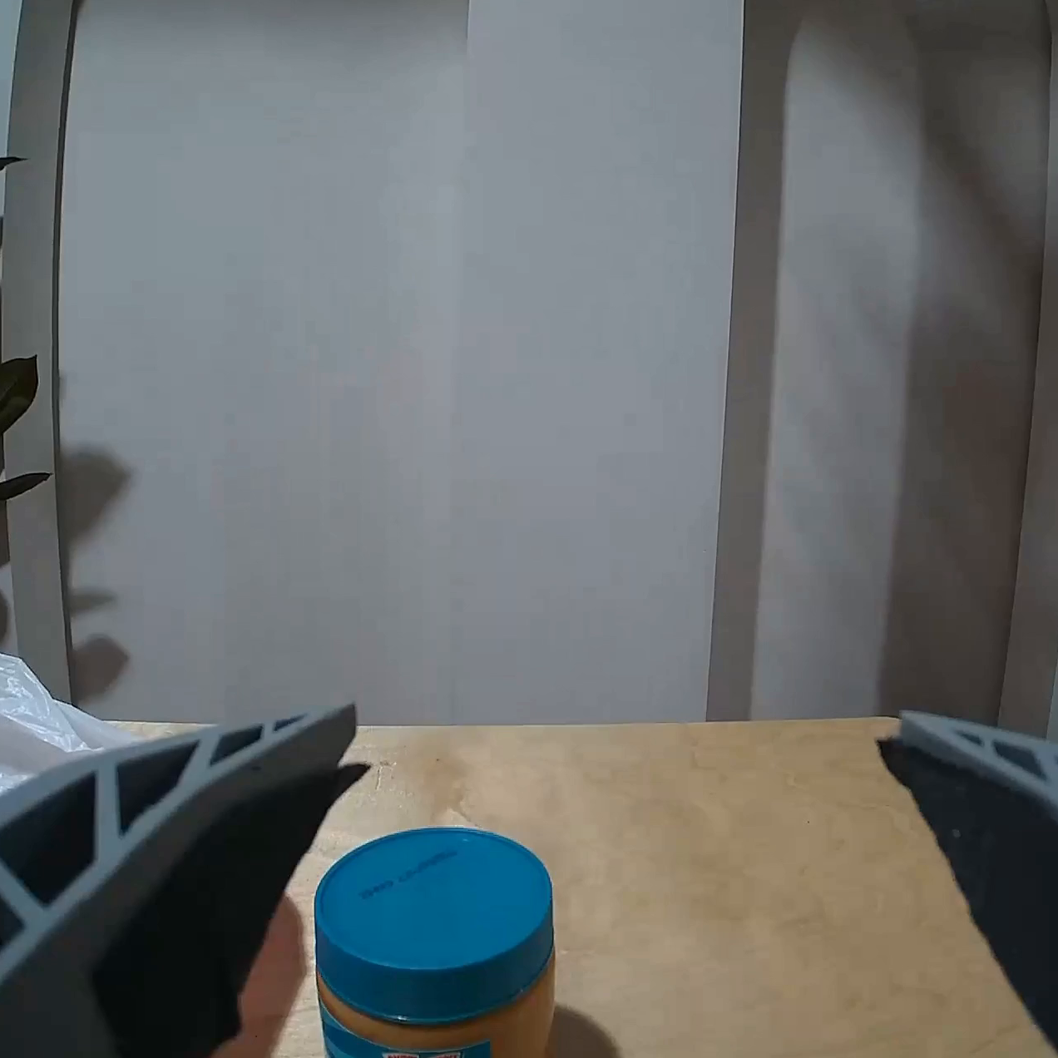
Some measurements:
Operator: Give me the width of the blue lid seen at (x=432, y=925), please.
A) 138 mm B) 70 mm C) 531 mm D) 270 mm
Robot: B
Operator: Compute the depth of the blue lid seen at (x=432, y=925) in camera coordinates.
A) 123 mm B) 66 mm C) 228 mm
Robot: C
